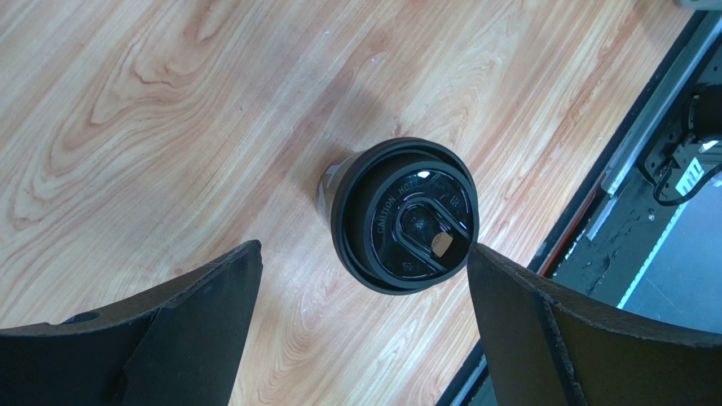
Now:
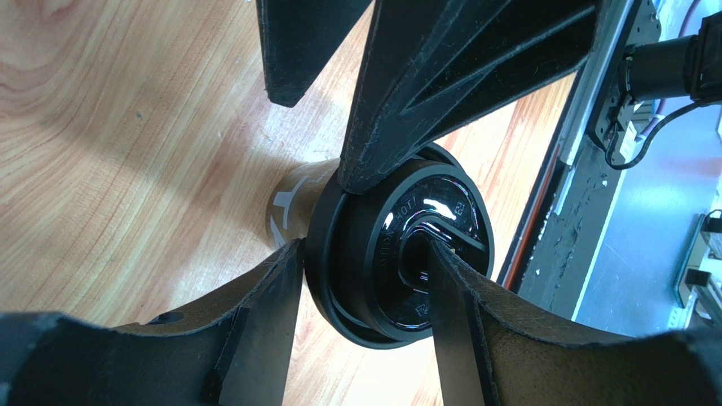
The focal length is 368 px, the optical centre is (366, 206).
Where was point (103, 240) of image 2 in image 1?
[206, 189]
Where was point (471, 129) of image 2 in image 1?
[505, 147]
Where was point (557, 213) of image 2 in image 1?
[590, 237]
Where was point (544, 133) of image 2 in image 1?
[585, 160]
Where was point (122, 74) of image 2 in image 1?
[235, 80]
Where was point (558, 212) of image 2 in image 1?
[591, 237]
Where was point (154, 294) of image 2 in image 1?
[232, 233]
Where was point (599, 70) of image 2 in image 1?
[661, 105]
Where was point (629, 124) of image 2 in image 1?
[693, 162]
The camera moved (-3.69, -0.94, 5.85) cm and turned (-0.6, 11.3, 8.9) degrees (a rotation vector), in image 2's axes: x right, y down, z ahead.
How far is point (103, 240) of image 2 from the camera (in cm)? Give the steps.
In image 1: (206, 189)
Lens distortion: small
Corrected for the turn = (206, 189) rotated by (0.6, -11.3, -8.9) degrees = (109, 217)
Shift in y = 217 - 240 = -23 px
Pixels from centre = 217 - 206 = 11 px
Depth = (focal length * move down - pixels from centre * move ahead) / shift = (368 * (-0.94) - 11 * 5.85) / (-23) = (-345.92 - 64.35) / (-23) = -410.27 / (-23) = 17.8 cm
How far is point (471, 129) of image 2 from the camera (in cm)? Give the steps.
In image 1: (505, 147)
Lens distortion: small
Corrected for the turn = (505, 147) rotated by (0.6, -11.3, -8.9) degrees = (417, 132)
Shift in x = 417 - 471 = -54 px
Pixels from centre = 417 - 366 = 51 px
Depth = (focal length * move right - pixels from centre * move ahead) / shift = (368 * (-3.69) - 51 * 5.85) / (-54) = (-1357.92 - 298.35) / (-54) = -1656.27 / (-54) = 30.7 cm
